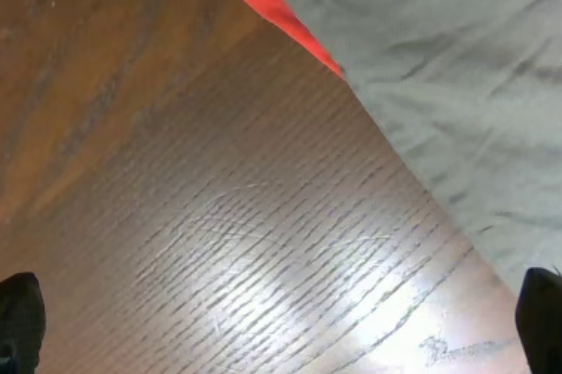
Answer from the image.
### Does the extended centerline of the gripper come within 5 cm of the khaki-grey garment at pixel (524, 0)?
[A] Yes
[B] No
B

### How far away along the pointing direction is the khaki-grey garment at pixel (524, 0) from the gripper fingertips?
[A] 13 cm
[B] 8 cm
A

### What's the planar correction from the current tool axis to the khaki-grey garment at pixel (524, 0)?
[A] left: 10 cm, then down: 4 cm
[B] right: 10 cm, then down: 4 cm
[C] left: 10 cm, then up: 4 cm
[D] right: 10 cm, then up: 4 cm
D

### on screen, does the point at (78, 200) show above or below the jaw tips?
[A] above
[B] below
A

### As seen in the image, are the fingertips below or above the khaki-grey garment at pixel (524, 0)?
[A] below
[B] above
A

